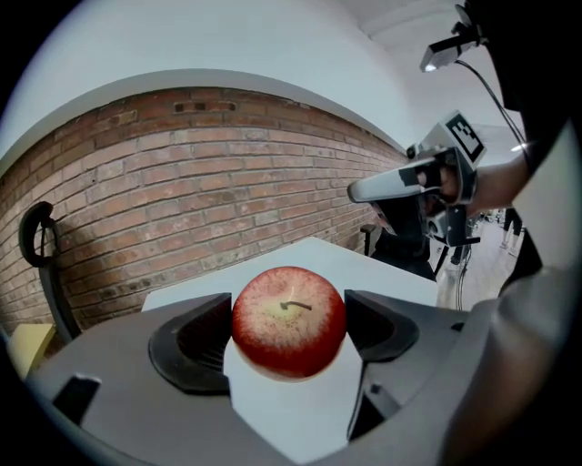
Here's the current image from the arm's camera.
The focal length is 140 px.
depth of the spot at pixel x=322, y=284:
9.5 cm
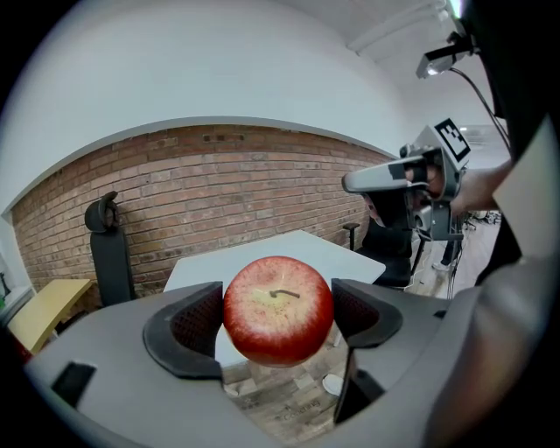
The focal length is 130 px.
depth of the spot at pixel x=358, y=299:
6.8 cm
